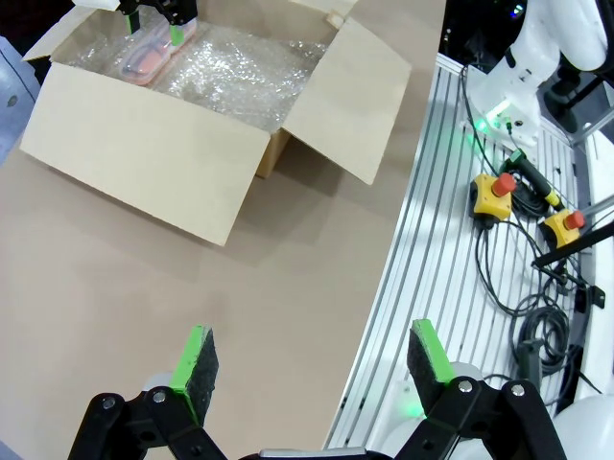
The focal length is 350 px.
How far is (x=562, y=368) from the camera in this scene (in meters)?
0.551

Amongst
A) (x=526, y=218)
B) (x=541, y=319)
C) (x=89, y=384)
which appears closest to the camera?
(x=89, y=384)

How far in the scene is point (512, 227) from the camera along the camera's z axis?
677 millimetres

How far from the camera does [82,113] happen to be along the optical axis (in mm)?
345

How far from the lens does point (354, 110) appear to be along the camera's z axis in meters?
0.391

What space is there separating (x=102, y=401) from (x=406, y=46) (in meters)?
0.698

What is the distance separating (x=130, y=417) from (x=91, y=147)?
365 millimetres

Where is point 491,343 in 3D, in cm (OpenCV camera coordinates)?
(35.5, 20.8, 58.0)

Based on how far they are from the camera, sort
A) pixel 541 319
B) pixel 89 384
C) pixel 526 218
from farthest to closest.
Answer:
pixel 526 218, pixel 541 319, pixel 89 384

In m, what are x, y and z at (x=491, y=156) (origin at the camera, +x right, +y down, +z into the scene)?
(0.439, -0.186, 0.731)

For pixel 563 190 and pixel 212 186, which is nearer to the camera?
pixel 212 186

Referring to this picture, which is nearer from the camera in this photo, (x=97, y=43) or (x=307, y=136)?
(x=307, y=136)

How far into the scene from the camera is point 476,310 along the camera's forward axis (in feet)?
1.958

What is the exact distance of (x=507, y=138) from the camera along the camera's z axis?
729 mm

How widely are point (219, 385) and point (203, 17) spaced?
576 mm

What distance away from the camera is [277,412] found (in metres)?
0.355

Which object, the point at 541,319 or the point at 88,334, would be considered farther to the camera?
the point at 541,319

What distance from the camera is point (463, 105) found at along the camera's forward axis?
778 millimetres

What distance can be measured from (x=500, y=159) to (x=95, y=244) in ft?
2.739

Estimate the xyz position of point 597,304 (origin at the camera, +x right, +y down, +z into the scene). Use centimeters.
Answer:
(69.2, 16.5, 60.8)

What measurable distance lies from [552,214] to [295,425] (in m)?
0.756

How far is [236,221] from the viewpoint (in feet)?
1.374

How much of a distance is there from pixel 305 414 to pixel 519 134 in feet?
2.562
